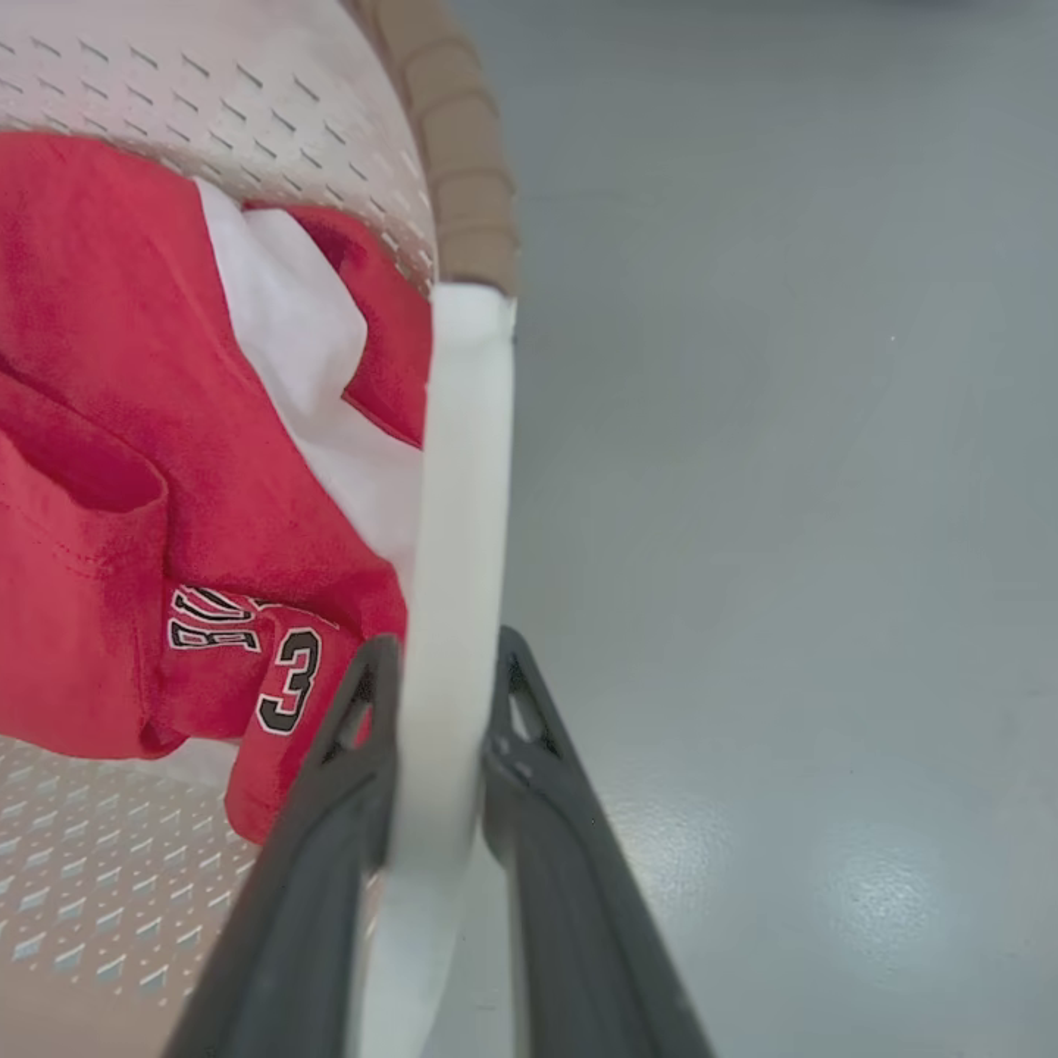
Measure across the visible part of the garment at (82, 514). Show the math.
Actual size ≈ 14.2 cm
Endpoints: (16, 737), (182, 178)
Apparent size = √((182 − 16)² + (737 − 178)²) = 583 px
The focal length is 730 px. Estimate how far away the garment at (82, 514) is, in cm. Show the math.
Depth = focal length × actual size / apparent size = 730 × 14.2 / 583 = 17.8 cm
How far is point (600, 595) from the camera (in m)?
0.289
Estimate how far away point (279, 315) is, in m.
0.155
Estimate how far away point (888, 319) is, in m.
0.262
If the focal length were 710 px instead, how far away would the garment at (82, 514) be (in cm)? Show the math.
Depth = focal length × actual size / apparent size = 710 × 14.2 / 583 = 17.3 cm
